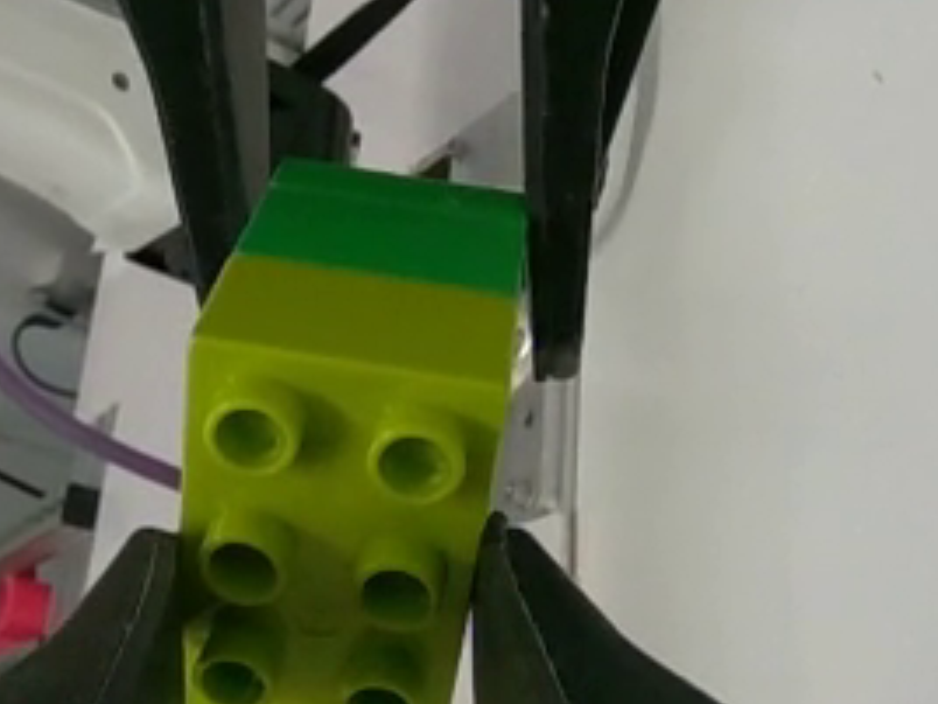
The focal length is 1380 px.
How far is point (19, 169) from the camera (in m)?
0.461
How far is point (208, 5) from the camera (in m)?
0.162
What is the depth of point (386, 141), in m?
0.715
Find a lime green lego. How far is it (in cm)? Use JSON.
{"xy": [348, 390], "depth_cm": 13.2}
